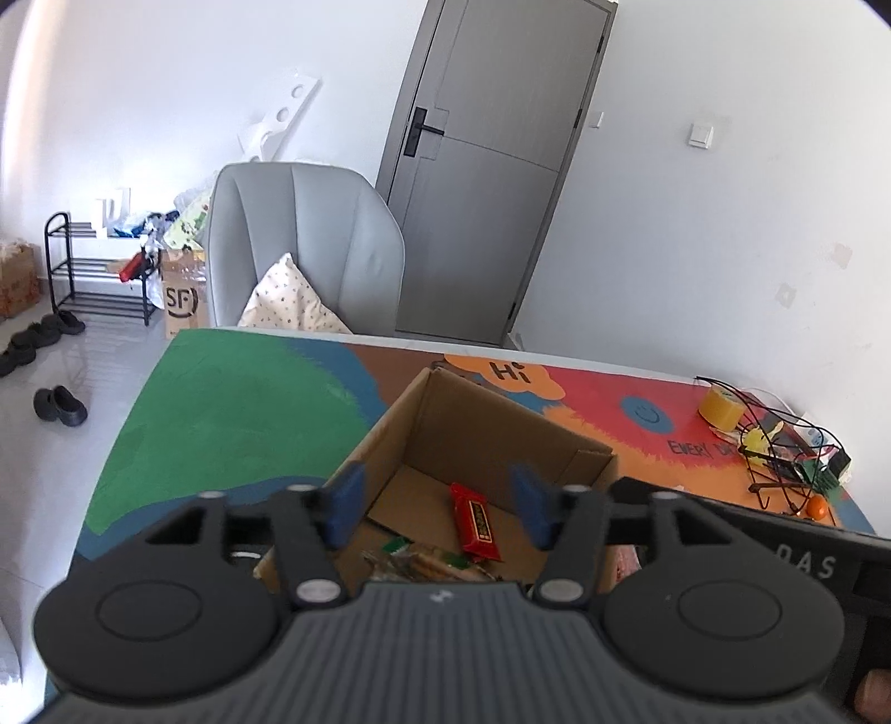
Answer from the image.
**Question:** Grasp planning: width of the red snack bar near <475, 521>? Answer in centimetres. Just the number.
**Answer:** 2.5

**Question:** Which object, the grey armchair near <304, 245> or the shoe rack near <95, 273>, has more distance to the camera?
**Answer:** shoe rack

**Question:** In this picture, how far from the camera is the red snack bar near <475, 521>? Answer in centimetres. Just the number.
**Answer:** 28.6

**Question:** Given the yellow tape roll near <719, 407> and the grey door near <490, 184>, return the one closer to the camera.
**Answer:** yellow tape roll

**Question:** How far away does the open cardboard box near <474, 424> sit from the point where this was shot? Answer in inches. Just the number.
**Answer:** 12.2

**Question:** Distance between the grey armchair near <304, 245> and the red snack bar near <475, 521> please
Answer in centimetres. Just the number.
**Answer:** 73.9

